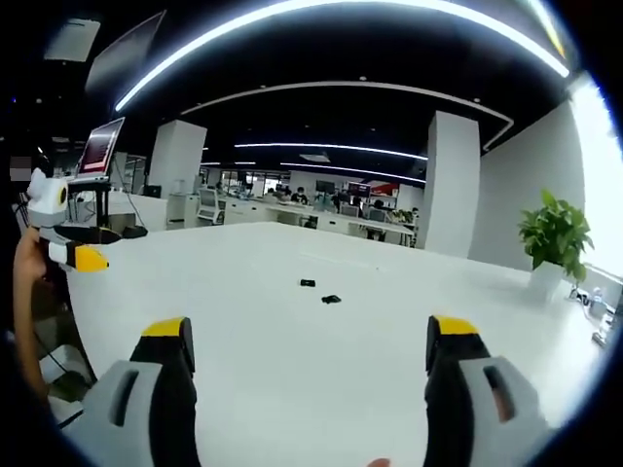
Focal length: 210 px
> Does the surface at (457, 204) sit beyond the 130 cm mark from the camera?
Yep.
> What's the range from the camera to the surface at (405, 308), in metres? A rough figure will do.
0.32 m.
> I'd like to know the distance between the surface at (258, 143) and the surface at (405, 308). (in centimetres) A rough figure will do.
555 cm.
